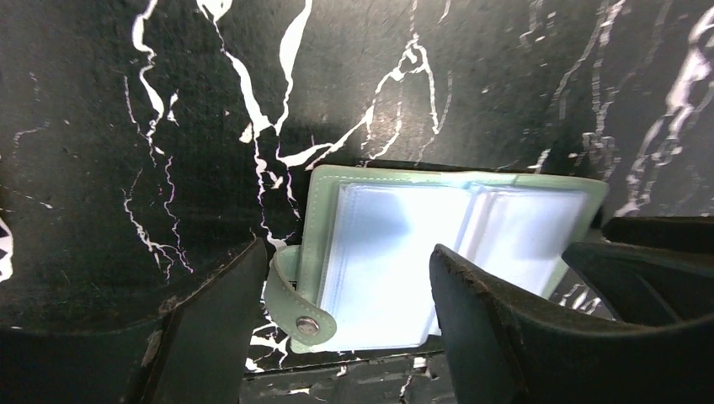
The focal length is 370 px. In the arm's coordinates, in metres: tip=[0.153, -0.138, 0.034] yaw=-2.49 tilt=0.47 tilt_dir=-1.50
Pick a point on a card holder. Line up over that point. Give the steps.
Card holder: at (509, 218)
Going straight down, the gripper lands at: (334, 225)
Gap right in the picture ≈ 0.090 m
Gap up in the picture ≈ -0.007 m
Picture right, in the arm's axes = (cos(yaw), sin(yaw)) = (cos(-2.49), sin(-2.49)) = (-0.795, -0.606)
Picture up, in the arm's axes = (-sin(yaw), cos(yaw)) = (0.606, -0.795)
Move = gap right × picture right + gap up × picture up = 0.090 × (-0.795, -0.606) + (-0.007) × (0.606, -0.795) = (-0.076, -0.049) m
Target = tip + move = (0.153, -0.138) + (-0.076, -0.049) = (0.077, -0.187) m
Length of the move = √((-0.076)² + (-0.049)²) = 0.090 m
Lined up to begin with (within 0.02 m)? 0.090 ≥ 0.02, so no
